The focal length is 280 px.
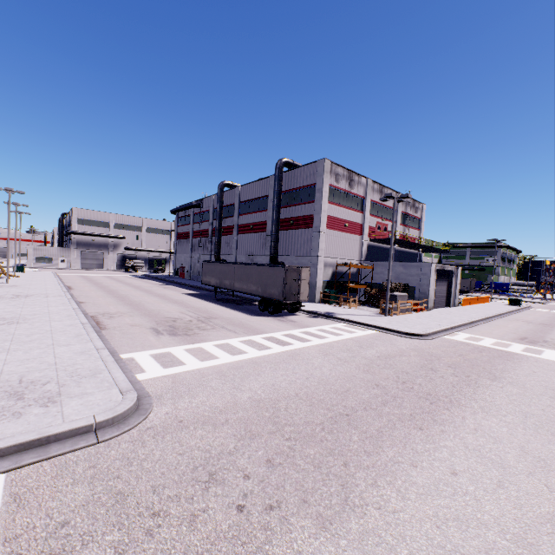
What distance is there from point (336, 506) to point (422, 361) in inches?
384

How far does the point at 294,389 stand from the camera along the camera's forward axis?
347 inches

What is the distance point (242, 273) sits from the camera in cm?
2575

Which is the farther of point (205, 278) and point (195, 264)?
point (195, 264)

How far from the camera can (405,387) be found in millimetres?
9547

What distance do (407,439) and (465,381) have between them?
5.61 meters

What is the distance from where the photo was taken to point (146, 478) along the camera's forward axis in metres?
4.90

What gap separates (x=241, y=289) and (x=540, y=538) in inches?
905

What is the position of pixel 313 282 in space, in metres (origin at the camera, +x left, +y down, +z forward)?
(-3.78, 0.50, 29.16)

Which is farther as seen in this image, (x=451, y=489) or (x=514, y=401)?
(x=514, y=401)

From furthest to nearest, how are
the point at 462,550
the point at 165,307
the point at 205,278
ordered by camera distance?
the point at 205,278 → the point at 165,307 → the point at 462,550

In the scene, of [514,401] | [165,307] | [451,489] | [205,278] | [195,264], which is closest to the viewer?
[451,489]

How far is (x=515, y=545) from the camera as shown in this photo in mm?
4074

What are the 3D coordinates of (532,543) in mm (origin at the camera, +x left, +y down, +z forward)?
(-3787, 3955, 4129)

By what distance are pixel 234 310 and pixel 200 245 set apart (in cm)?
3063

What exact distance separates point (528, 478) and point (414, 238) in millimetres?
42517

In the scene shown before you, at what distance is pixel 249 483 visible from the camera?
16.2 ft

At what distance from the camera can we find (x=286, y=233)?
32812 millimetres

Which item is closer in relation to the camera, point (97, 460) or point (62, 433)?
point (97, 460)

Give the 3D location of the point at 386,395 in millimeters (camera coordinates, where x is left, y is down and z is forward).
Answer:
(-3444, 3746, 8781)

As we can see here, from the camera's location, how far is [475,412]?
26.5 feet

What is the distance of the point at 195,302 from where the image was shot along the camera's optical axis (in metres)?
26.3

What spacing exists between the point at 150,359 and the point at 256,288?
13.8 metres
